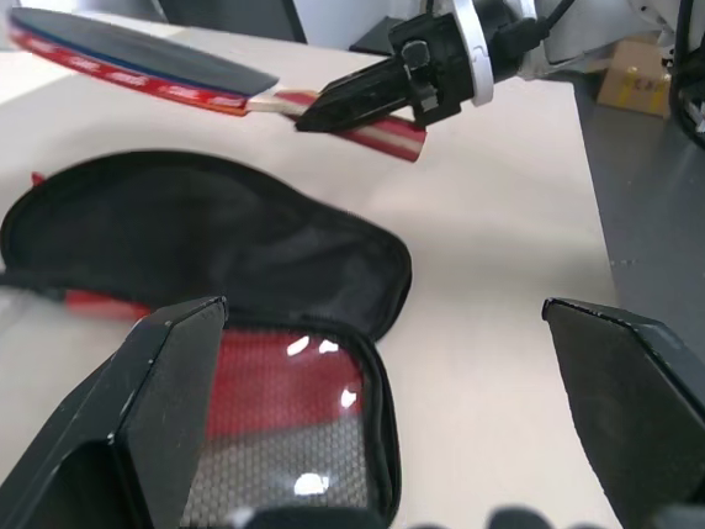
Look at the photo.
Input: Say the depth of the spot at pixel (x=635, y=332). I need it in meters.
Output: Around 0.075m.
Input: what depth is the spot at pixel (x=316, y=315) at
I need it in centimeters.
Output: Around 27.5cm.
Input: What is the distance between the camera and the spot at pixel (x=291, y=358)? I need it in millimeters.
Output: Around 249mm.
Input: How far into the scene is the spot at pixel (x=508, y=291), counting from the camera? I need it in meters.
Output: Around 0.319m.
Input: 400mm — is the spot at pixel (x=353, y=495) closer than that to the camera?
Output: Yes.
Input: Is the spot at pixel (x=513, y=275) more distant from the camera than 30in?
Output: No.
